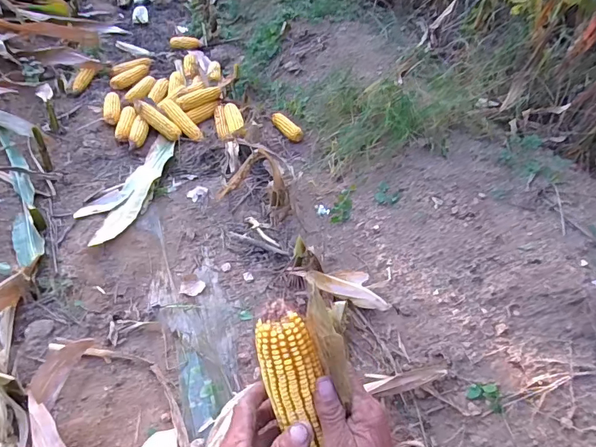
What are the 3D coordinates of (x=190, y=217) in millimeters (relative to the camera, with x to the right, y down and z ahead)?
(-325, -18, 1267)

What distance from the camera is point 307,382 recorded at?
38.2 centimetres

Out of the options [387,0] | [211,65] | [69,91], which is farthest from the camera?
[387,0]

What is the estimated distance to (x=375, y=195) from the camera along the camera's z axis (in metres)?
1.320

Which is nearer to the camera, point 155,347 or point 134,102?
point 155,347

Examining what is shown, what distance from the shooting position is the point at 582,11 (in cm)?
199.3

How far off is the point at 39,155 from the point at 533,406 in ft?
4.814

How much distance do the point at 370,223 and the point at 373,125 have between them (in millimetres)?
344

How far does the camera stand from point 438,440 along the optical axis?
0.882 m

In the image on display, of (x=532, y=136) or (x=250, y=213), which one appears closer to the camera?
(x=250, y=213)

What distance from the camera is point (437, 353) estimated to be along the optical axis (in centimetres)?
96.7

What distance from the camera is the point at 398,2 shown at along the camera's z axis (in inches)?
92.75

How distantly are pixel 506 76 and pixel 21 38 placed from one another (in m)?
1.921

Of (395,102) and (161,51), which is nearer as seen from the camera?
(395,102)

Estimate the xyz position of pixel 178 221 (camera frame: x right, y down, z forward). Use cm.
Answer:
(-35.5, -0.7, 124.8)

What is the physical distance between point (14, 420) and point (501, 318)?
1.017 metres

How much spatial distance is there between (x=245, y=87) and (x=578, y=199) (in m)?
1.228

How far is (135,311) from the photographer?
3.301 feet

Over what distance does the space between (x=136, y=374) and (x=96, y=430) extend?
13.4cm

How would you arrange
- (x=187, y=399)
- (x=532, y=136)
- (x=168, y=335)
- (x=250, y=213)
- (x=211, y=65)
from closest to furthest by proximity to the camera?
1. (x=187, y=399)
2. (x=168, y=335)
3. (x=250, y=213)
4. (x=532, y=136)
5. (x=211, y=65)

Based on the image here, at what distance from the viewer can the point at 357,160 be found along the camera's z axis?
138.8 cm

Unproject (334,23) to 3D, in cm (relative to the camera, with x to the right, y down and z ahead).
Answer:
(17.6, -97.0, 209.9)

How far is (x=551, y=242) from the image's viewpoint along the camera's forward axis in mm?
1089
